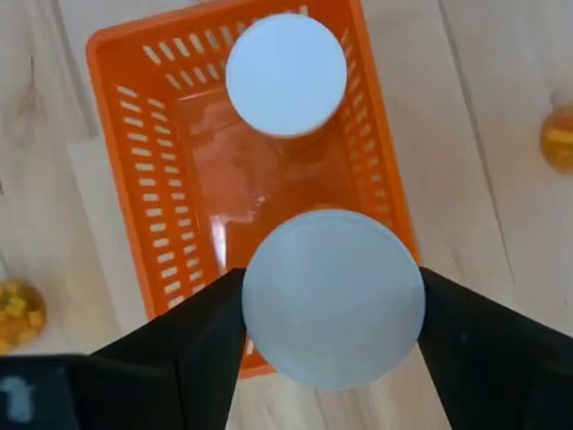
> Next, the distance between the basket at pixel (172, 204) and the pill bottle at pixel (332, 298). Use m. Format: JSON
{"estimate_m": 0.123}
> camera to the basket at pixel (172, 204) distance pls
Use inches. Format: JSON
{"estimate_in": 7.6}
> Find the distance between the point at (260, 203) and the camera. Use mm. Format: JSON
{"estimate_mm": 214}
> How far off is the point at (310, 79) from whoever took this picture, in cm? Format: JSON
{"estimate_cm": 14.2}
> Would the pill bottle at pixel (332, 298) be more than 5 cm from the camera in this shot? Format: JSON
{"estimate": true}
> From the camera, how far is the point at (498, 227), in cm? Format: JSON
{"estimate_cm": 20.5}
